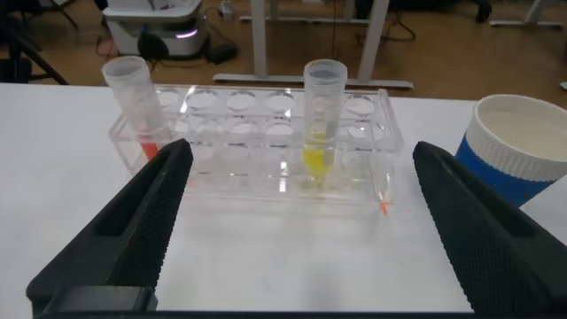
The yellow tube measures 2.6 cm across.
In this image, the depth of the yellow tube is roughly 21.3 cm.
